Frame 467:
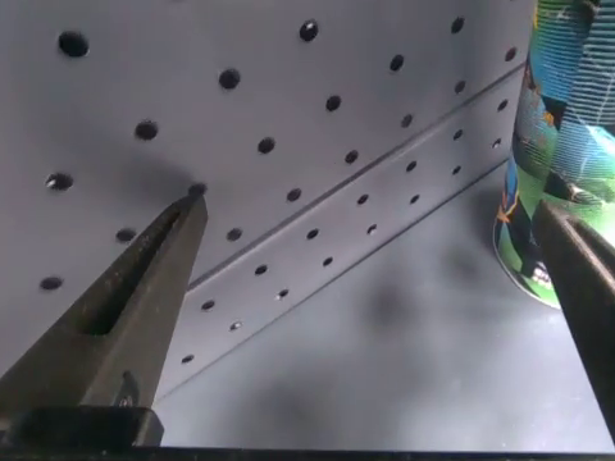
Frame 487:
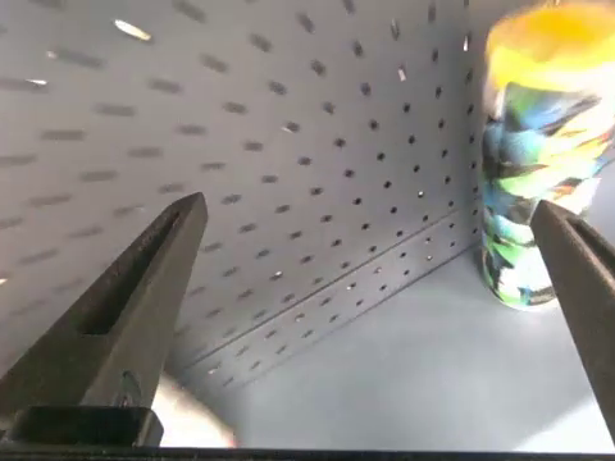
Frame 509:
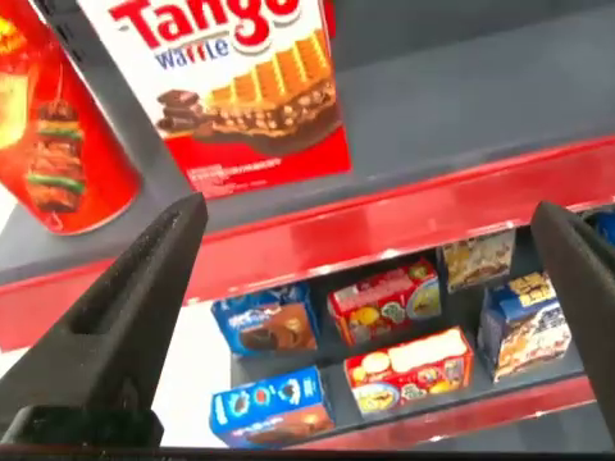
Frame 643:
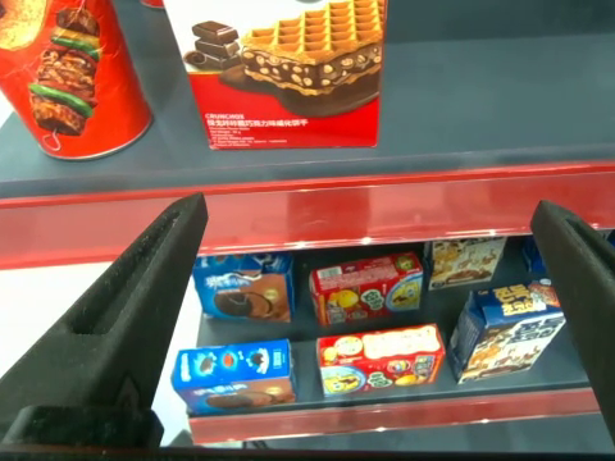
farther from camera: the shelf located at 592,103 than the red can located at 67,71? yes
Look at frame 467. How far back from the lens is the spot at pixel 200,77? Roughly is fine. About 4 inches from the camera.
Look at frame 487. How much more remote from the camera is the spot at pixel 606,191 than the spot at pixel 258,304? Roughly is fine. Roughly 3 inches.
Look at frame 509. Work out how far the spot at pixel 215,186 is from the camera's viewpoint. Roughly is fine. About 9 inches.
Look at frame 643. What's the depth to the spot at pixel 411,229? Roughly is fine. It's 9 inches away.
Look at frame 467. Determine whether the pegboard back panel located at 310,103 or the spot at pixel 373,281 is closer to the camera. The nearer one is the pegboard back panel located at 310,103.
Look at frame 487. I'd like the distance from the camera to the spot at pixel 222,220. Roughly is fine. It's 10 inches away.
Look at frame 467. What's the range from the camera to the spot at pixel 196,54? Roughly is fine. 4 inches or so.
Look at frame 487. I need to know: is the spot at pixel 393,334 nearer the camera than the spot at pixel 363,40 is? no
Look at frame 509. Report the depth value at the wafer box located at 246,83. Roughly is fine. Estimated at 8 inches.
